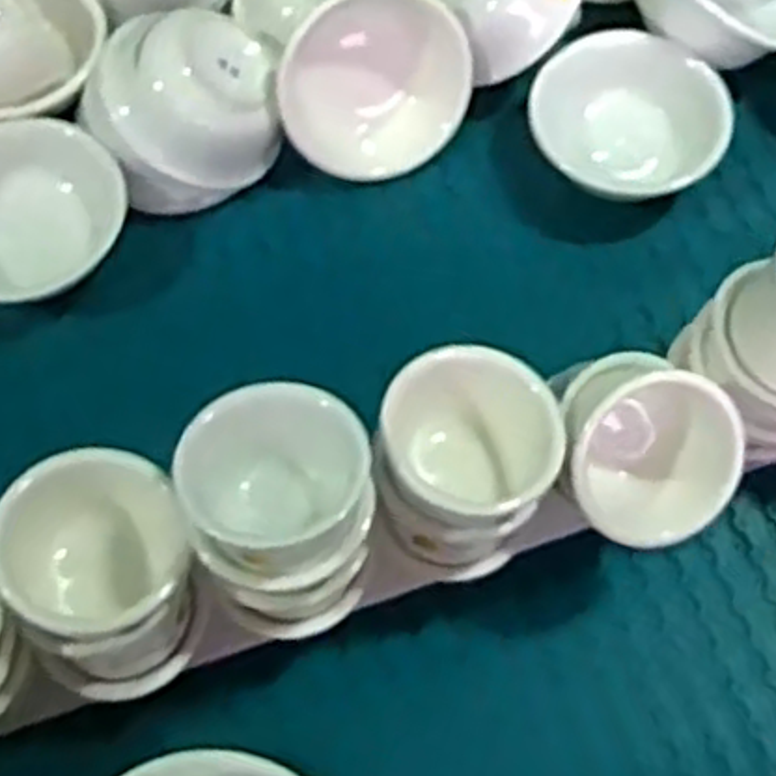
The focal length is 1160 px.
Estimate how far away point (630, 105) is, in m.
0.657
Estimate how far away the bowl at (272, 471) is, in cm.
48.1
